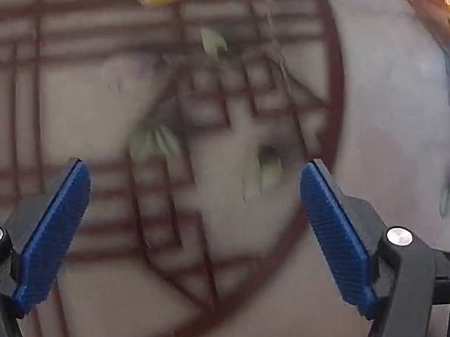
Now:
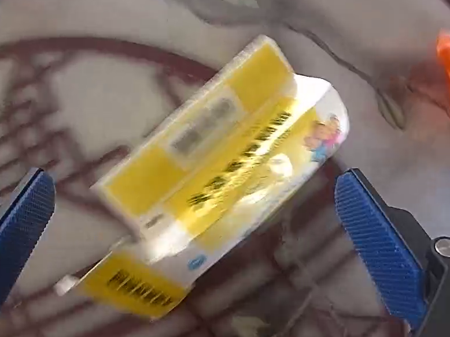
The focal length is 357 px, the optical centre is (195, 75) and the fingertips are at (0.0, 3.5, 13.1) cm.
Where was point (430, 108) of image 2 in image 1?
out of view
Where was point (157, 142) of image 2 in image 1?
out of view
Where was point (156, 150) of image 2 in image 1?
out of view
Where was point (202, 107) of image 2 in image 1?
out of view
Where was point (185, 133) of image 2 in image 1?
out of view
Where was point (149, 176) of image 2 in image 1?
out of view
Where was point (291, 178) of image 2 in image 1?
out of view
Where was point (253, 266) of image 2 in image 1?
[234, 2]
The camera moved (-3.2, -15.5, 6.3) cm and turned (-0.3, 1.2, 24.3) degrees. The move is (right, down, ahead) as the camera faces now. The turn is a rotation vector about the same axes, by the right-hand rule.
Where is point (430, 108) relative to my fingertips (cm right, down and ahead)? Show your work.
In image 1: out of view, so can't triangulate
Estimated depth ≈ 20.3 cm
Right of the camera ≈ 15.9 cm
Down from the camera ≈ 2.3 cm
From the fingertips = (right, down, depth) − fingertips = (15.9, 2.3, 20.3) − (0.0, 3.5, 13.1) = (15.9, -1.2, 7.2) cm
Would the fingertips close on that exact spot? no
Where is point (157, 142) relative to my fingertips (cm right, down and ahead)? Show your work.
In image 1: out of view, so can't triangulate
Estimated depth ≈ 16.2 cm
Right of the camera = (x − centre x) × depth / focal length = (157 − 195) × 16.2 / 357 = -1.7 cm
Down from the camera = (y − centre y) × depth / focal length = (142 − 75) × 16.2 / 357 = 3.0 cm
From the fingertips = (right, down, depth) − fingertips = (-1.7, 3.0, 16.2) − (0.0, 3.5, 13.1) = (-1.7, -0.5, 3.1) cm
Would the fingertips close on that exact spot? no
